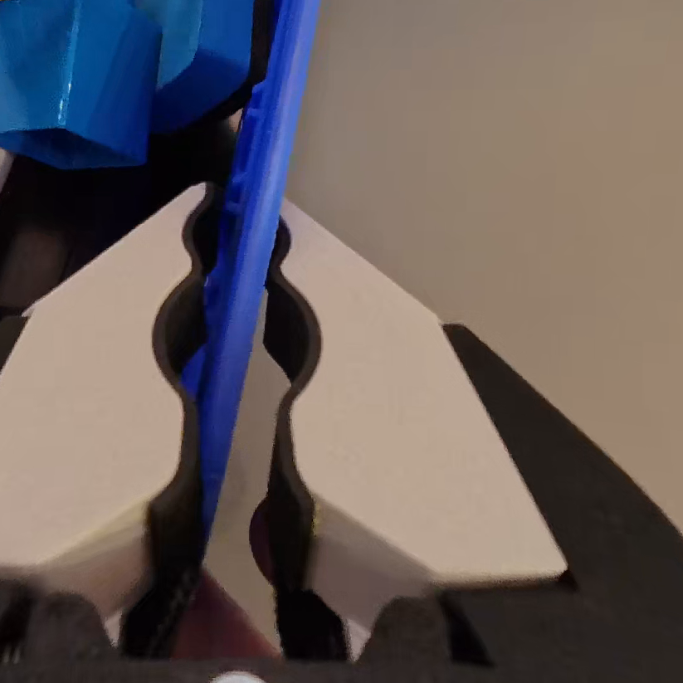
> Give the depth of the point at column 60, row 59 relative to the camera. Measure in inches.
About 5.1in
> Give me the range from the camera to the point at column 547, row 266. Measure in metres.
About 0.231m
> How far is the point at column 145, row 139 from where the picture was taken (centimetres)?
About 15.2cm
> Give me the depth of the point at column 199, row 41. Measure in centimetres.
About 14.3cm
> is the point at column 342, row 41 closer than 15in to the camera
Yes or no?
Yes
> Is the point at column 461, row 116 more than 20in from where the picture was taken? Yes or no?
No
